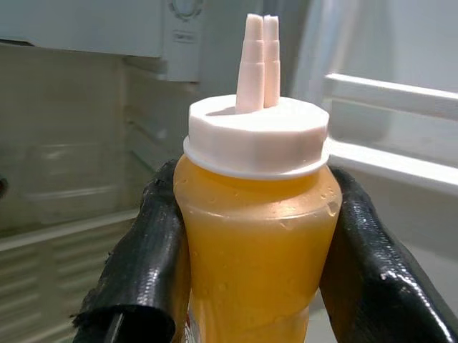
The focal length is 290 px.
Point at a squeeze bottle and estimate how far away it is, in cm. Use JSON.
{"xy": [258, 196], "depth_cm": 5.9}
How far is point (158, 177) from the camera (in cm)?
7.4
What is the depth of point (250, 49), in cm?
6.0
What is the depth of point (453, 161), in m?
0.179
